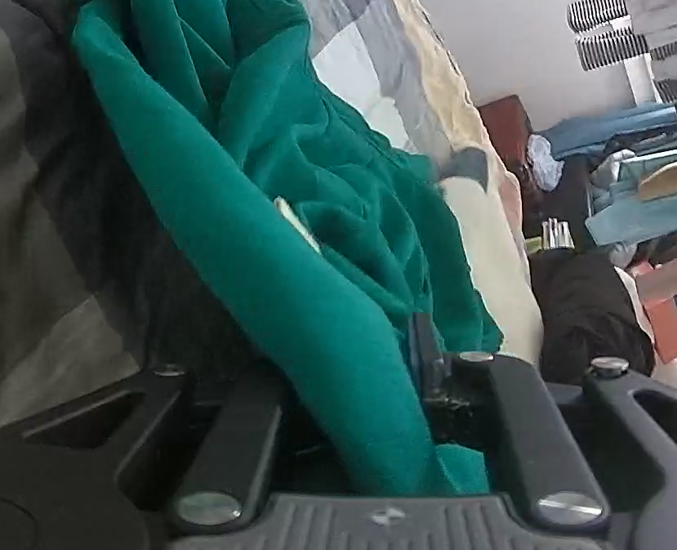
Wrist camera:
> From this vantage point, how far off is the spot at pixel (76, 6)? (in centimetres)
34.6 centimetres
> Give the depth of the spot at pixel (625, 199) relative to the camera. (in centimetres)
204.1 centimetres
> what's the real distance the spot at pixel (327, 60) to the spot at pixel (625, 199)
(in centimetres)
170.1 centimetres
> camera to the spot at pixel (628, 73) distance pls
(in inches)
103.8 inches
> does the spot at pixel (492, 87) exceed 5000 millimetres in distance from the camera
no
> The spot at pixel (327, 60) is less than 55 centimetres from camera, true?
no
